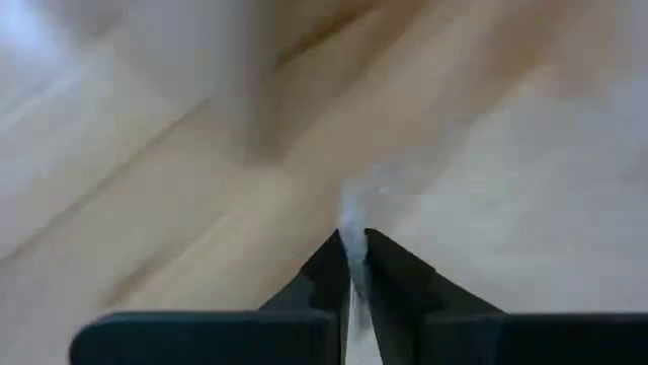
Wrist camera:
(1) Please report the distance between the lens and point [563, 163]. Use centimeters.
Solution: 18.5 cm.
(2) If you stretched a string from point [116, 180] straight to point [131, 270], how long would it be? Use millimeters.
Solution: 37 mm.
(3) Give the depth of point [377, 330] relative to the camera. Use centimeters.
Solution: 8.6 cm.
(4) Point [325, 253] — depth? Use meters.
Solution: 0.084 m.
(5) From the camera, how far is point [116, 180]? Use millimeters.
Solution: 134 mm.
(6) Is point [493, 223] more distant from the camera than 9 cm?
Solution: Yes.
